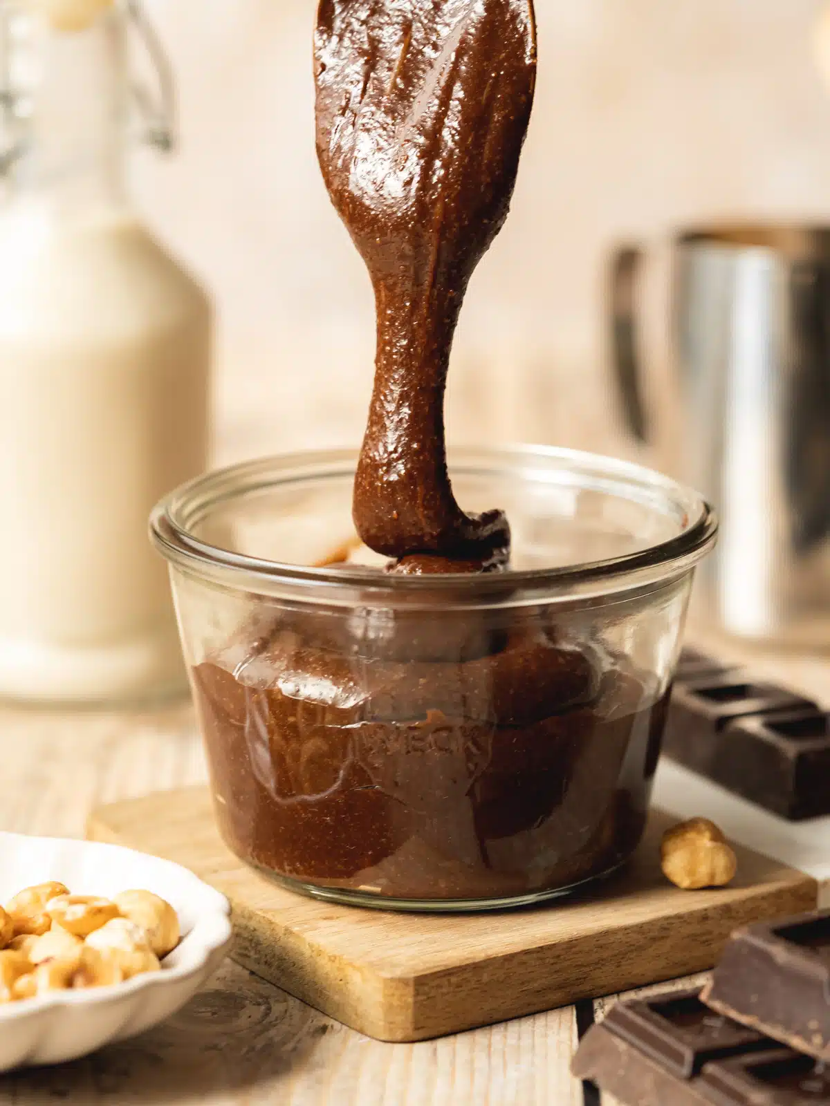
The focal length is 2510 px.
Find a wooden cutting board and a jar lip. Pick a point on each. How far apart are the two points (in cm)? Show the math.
Wooden cutting board: pixel (458, 948), depth: about 45.1 cm
Jar lip: pixel (455, 583), depth: about 44.8 cm
Difference across the image: about 6.6 cm
Depth difference = 45.1 - 44.8 = 0.3 cm
Straight-line distance = sqrt(difference across the image^2 + depth difference^2) = sqrt(6.6^2 + 0.3^2) = 6.6 cm
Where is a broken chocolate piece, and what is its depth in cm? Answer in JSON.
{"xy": [732, 742], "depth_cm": 55.1}
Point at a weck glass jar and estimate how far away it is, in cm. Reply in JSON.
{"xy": [435, 678], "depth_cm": 45.3}
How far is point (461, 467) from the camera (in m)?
0.56
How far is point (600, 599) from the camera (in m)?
0.47
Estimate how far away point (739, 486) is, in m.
0.71
